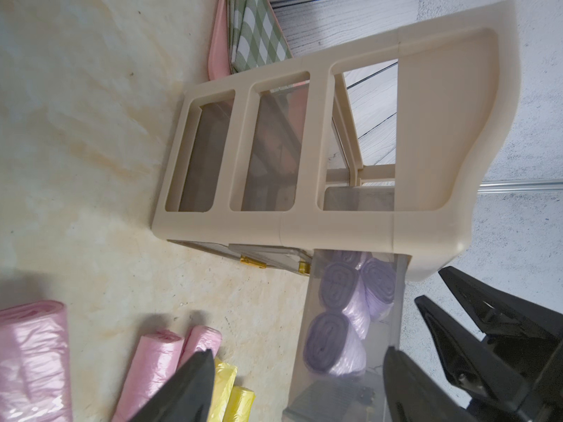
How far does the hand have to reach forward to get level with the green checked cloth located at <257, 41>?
The forward offset of the green checked cloth located at <257, 41> from the gripper's fingertips along the tool axis is 37.8 centimeters.
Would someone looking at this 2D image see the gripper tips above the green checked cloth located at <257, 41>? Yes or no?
No.
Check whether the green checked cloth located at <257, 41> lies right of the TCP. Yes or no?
No.
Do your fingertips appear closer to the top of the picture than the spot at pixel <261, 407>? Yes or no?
Yes.
